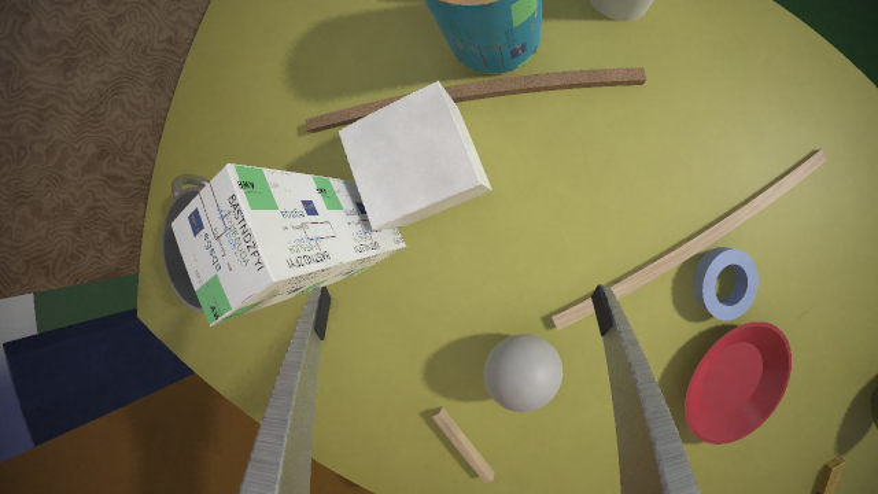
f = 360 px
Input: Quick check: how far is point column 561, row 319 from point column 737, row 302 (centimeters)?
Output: 14.4 centimetres.
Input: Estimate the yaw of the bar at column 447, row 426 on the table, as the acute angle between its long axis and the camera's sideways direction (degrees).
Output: 54 degrees.
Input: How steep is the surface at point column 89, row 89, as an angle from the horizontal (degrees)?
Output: 90 degrees.
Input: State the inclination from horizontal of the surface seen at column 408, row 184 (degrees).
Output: 0 degrees.
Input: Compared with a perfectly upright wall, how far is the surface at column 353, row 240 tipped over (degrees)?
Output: 0 degrees.
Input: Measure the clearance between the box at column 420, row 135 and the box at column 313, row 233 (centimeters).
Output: 0.7 centimetres.
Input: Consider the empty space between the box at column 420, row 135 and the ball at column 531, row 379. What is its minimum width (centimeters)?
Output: 10.2 centimetres.
